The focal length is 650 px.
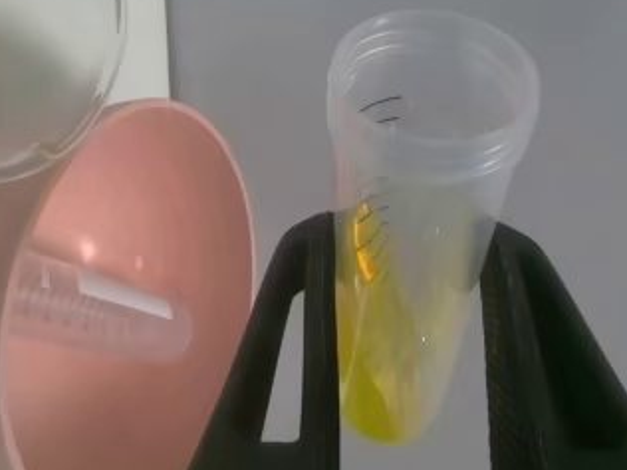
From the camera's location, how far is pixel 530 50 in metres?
0.29

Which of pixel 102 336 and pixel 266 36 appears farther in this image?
pixel 266 36

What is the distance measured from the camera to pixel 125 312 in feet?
0.82

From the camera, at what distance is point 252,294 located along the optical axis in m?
0.30

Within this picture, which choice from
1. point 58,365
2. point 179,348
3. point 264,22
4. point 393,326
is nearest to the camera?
point 393,326

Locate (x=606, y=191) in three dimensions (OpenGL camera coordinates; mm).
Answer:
(137, 20, -294)

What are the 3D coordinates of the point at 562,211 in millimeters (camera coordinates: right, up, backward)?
(120, 11, -303)

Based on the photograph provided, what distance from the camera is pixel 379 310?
0.395 feet

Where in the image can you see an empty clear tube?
(100, 304)

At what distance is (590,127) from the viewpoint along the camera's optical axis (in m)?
0.29

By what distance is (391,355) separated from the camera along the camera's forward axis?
0.418 ft

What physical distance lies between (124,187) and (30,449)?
0.11 metres

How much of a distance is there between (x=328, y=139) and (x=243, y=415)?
10.32 inches

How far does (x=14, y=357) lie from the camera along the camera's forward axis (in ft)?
0.82

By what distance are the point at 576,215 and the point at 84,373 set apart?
0.23 m

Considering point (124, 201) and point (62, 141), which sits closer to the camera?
point (62, 141)

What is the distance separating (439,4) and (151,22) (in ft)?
0.47

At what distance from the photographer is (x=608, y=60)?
0.924ft
